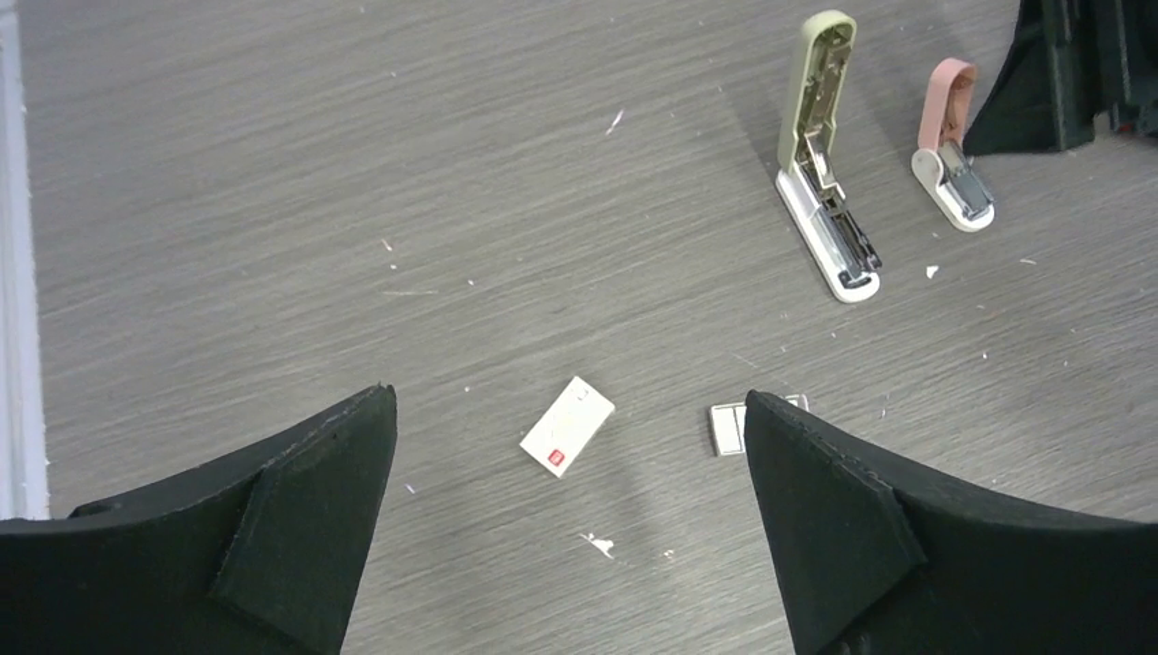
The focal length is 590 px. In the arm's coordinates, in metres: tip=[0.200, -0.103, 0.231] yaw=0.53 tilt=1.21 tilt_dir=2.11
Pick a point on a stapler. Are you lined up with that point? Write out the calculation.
Stapler: pixel (942, 169)
Where the gripper would land if lowered vertically: (583, 479)
Offset right in the image ≈ 0.240 m
Offset up in the image ≈ 0.198 m
Image right, in the arm's axes = (cos(yaw), sin(yaw)) = (cos(0.53), sin(0.53)) = (0.863, 0.506)
Image up, in the arm's axes = (-sin(yaw), cos(yaw)) = (-0.506, 0.863)
Move = offset right × image right + offset up × image up = 0.240 × (0.863, 0.506) + 0.198 × (-0.506, 0.863) = (0.107, 0.292) m
Target = tip + move = (0.200, -0.103) + (0.107, 0.292) = (0.307, 0.189) m
Distance to move = √(0.107² + 0.292²) = 0.311 m
Lined up (within 0.02 m)? 0.311 ≥ 0.02, so no
